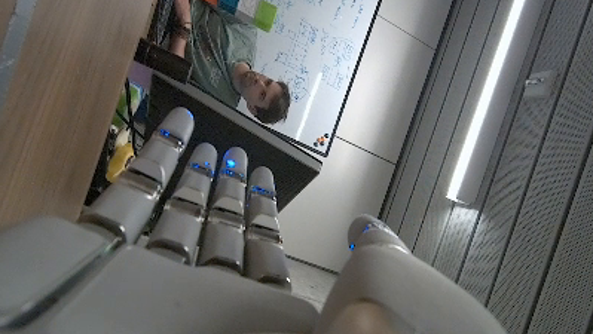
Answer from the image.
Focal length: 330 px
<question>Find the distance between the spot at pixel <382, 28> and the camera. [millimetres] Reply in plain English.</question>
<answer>The range from the camera to the spot at pixel <382, 28> is 2421 millimetres.</answer>
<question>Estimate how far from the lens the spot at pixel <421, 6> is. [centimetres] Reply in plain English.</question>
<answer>In camera coordinates, the spot at pixel <421, 6> has a depth of 247.4 centimetres.</answer>
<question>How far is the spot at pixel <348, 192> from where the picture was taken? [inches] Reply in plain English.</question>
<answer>The estimated depth of the spot at pixel <348, 192> from the camera is 94.1 inches.</answer>
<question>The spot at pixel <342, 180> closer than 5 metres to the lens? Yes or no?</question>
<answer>Yes.</answer>
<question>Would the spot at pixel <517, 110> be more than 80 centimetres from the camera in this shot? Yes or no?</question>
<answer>Yes.</answer>
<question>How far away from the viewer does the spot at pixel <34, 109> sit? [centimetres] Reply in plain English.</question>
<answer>From the lens, the spot at pixel <34, 109> is about 25.6 centimetres away.</answer>
